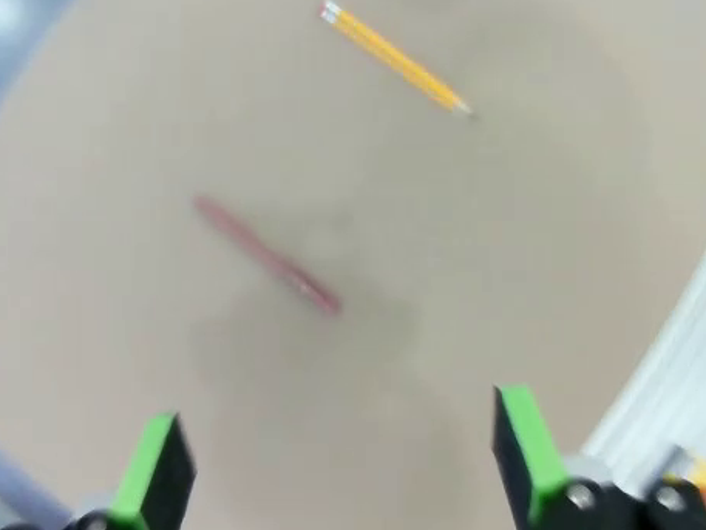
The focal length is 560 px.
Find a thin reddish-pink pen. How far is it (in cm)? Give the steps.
Position in the image: (224, 221)
Edges: (194, 198), (339, 311)
Span in pixels = sqrt((339 - 194)^2 + (311 - 198)^2) = 184 px
Actual span ≈ 14.5 cm
Distance from the camera = focal length * actual span / span in pixels = 560 * 14.5 / 184 = 44.1 cm
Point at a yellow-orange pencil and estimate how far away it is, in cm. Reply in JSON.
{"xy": [334, 14], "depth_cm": 43.2}
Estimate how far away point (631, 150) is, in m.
0.430
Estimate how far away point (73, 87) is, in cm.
43.7
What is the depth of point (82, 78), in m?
0.437
